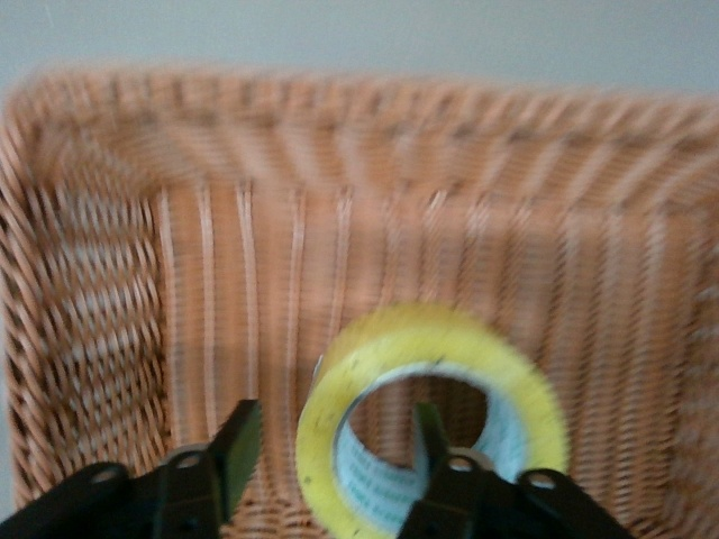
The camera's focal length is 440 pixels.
Q1. Kindly provide the distance between the surface at x=621, y=304 and the surface at x=502, y=473. No need to be exact. Spell it out.
A1. ten centimetres

Q2. depth from camera for the surface at x=611, y=171
No need to be exact. Spell it out.
A2. eighteen centimetres

Q3. Distance, the surface at x=474, y=325 to the surface at x=279, y=481? No need to be exact. Spell it out.
A3. fourteen centimetres

Q4. Depth order question: does the surface at x=502, y=473 come after the surface at x=279, y=481 going away from the camera?
A4. no

Q5. is the surface at x=474, y=325 behind the surface at x=302, y=84 depth-wise
A5. yes

Q6. i need the depth for the surface at x=702, y=193
No need to be exact. Spell it out.
A6. nineteen centimetres

Q7. In three-dimensional space, how far apart are the surface at x=702, y=193 and the surface at x=302, y=84? No need to be exact. Spell it out.
A7. eighteen centimetres

